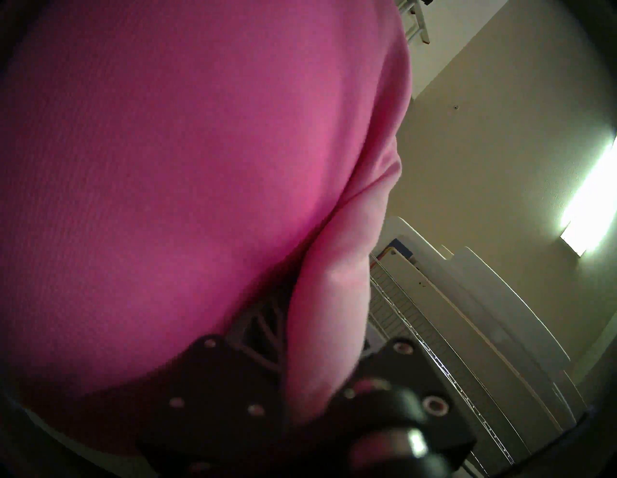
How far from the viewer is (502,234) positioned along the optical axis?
1583mm

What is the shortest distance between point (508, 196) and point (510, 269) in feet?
1.889

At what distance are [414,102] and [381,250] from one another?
2295mm

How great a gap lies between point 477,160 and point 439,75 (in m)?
1.172

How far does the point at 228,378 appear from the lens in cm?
6.3

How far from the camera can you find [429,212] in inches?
78.95

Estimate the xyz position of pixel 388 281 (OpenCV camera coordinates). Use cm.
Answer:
(28.7, 16.6, 78.4)

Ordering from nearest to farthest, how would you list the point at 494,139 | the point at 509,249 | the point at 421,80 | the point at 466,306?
the point at 466,306
the point at 509,249
the point at 494,139
the point at 421,80

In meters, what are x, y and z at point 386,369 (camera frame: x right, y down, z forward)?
(0.026, 0.042, 0.068)

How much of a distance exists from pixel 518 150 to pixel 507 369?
197.2 centimetres

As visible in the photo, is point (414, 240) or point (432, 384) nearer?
point (432, 384)

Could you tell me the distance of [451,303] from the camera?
64.8 centimetres

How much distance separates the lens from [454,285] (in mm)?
713

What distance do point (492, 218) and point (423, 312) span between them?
152.0 centimetres

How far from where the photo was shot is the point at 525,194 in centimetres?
153.1

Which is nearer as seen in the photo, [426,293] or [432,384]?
[432,384]

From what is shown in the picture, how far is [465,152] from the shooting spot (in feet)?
6.309

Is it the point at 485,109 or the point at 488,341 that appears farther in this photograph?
the point at 485,109

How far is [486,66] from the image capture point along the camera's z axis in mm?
1920

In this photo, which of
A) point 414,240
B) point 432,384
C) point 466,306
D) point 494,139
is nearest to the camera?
point 432,384

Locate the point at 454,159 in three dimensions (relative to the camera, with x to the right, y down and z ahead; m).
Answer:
(1.357, -0.665, 1.973)

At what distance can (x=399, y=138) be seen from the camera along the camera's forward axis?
7.864ft

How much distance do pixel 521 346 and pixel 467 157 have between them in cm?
187.2
